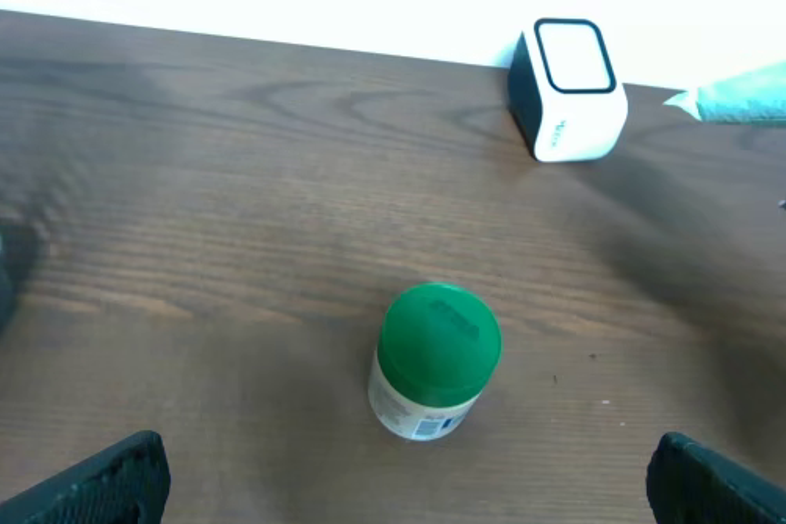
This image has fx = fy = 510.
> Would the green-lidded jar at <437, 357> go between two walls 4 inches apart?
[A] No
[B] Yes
B
